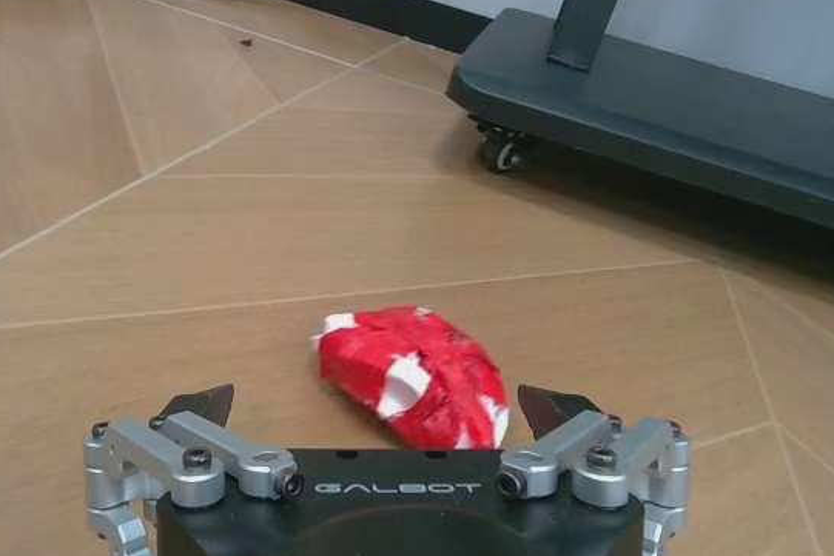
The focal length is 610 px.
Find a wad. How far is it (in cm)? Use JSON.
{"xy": [413, 375], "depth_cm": 24.0}
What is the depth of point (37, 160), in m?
0.39
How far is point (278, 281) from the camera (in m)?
0.34
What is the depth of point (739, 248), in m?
0.51
